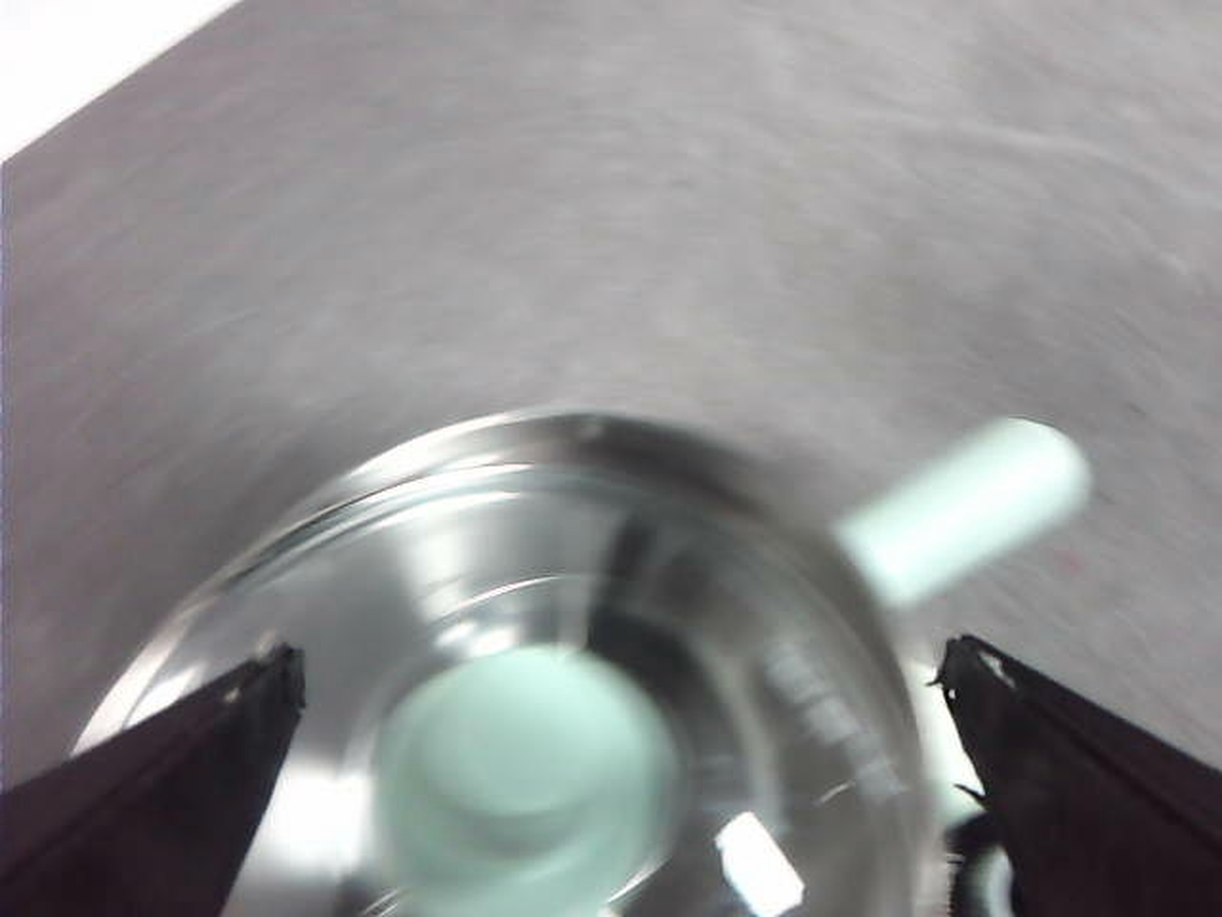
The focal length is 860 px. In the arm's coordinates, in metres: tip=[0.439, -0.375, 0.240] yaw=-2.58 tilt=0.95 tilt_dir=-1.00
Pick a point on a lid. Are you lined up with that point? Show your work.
Lid: pixel (346, 631)
Spot straight below the gripper: (636, 809)
Gap right in the image ≈ -0.066 m
Gap up in the image ≈ 0.036 m
Image right, in the arm's axes = (cos(yaw), sin(yaw)) = (cos(-2.58), sin(-2.58)) = (-0.846, -0.533)
Image up, in the arm's axes = (-sin(yaw), cos(yaw)) = (0.533, -0.846)
Move = gap right × image right + gap up × image up = -0.066 × (-0.846, -0.533) + 0.036 × (0.533, -0.846) = (0.075, 0.005) m
Target = tip + move = (0.439, -0.375) + (0.075, 0.005) = (0.514, -0.370) m
Length of the move = √(0.075² + 0.005²) = 0.075 m
Lined up (within 0.02 m)? 0.075 ≥ 0.02, so no
